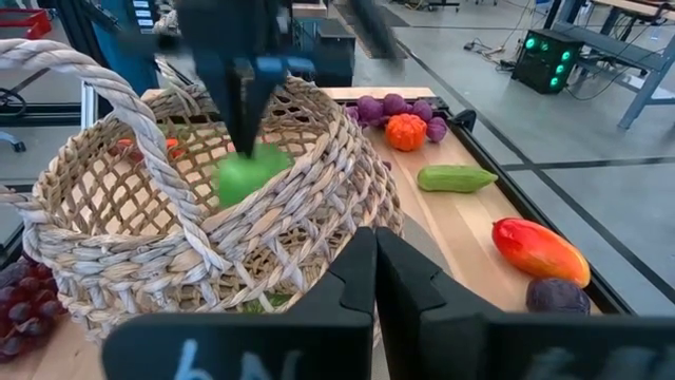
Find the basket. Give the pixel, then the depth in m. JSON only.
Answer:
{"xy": [264, 243], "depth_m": 0.205}

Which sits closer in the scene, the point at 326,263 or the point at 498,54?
the point at 326,263

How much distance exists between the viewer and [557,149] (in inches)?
97.46

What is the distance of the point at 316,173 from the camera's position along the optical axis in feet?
0.725

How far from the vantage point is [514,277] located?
1.472 ft

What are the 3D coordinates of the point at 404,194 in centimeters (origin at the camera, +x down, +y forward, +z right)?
(0.9, 57.4, 11.3)

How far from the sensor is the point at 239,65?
0.835 ft

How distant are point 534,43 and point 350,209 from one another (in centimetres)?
396.1

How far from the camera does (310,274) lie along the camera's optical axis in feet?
0.745

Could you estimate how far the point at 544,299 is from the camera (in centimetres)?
37.7

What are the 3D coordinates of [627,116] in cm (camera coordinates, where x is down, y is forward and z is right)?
(-60.0, 278.2, 239.5)

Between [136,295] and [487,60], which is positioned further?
[487,60]

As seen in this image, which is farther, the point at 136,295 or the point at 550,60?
the point at 550,60

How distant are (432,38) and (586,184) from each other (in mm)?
3323

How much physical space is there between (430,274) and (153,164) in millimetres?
145

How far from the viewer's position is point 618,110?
10.065ft

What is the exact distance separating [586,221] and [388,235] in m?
2.210

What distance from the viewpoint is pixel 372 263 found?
8.0cm
